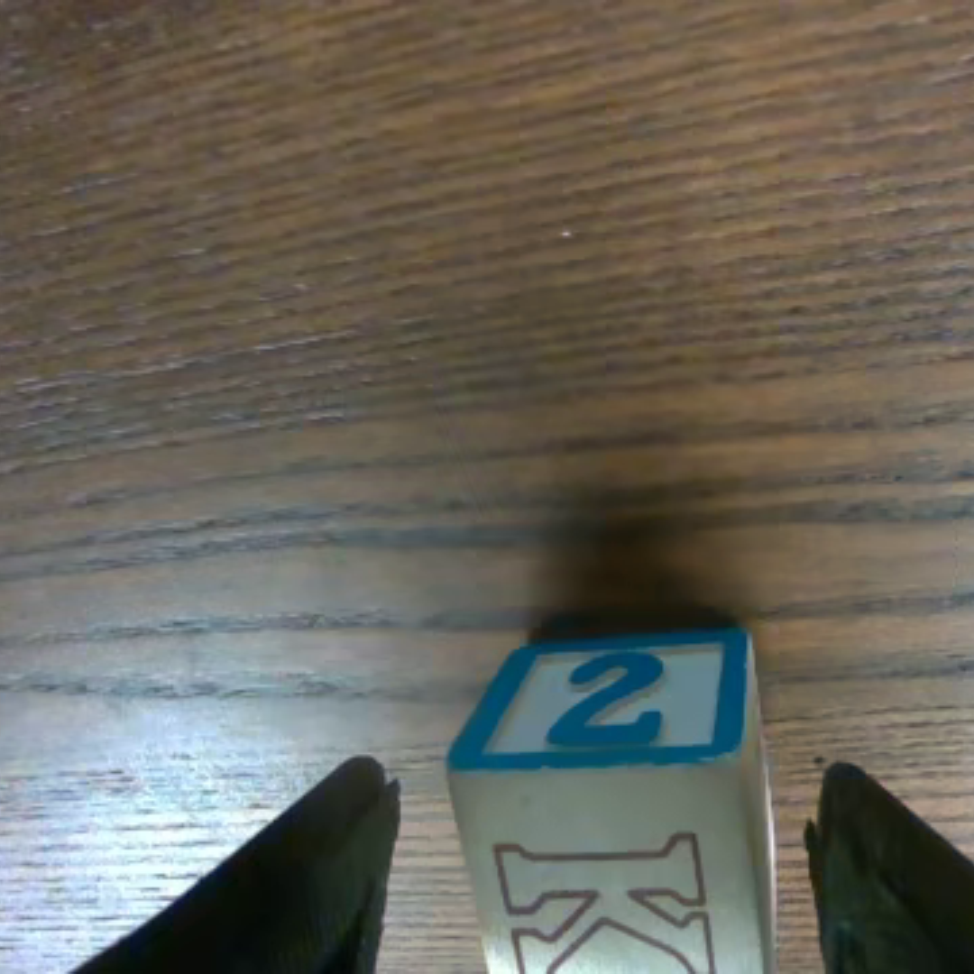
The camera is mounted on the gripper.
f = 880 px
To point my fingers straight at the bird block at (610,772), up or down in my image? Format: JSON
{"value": "up"}
